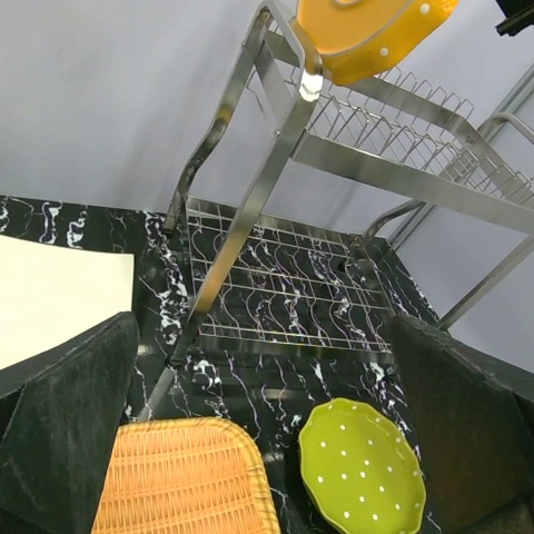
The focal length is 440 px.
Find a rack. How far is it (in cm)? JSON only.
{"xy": [388, 132], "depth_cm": 80.2}
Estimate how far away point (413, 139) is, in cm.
83.2
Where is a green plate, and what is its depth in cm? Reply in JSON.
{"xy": [362, 477], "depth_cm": 58.2}
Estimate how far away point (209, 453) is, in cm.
49.5
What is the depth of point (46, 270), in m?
0.558
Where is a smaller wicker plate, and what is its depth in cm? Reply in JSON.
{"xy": [184, 475], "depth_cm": 46.8}
